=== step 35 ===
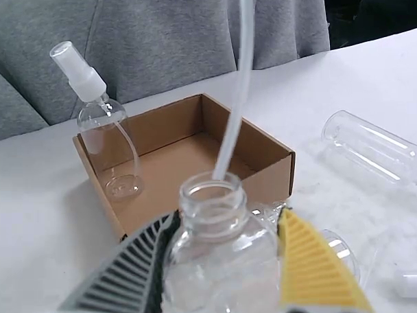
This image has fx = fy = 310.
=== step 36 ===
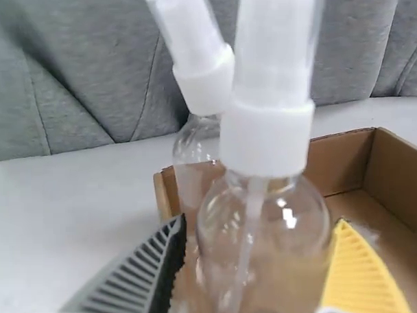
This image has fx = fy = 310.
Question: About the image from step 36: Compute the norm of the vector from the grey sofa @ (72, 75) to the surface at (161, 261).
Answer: That's roughly 291 millimetres.

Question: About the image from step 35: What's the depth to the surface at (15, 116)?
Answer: 461 millimetres from the camera.

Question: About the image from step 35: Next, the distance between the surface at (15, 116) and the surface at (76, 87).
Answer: My estimate is 272 millimetres.

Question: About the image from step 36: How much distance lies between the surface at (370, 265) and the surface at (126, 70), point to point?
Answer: Best guess: 311 millimetres.

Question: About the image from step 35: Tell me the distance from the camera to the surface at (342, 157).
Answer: 341 millimetres from the camera.

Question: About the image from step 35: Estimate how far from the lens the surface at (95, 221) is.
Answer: The camera is 320 millimetres from the surface at (95, 221).

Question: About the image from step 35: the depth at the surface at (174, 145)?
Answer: Approximately 409 millimetres.

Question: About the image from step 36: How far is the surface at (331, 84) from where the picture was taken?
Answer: Depth: 385 millimetres.

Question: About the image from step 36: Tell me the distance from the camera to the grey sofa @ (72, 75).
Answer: The depth is 328 millimetres.

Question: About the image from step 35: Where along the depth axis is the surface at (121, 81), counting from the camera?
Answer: Estimated at 507 millimetres.

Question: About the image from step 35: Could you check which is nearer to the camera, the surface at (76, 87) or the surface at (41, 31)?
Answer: The surface at (76, 87), by the look of it.

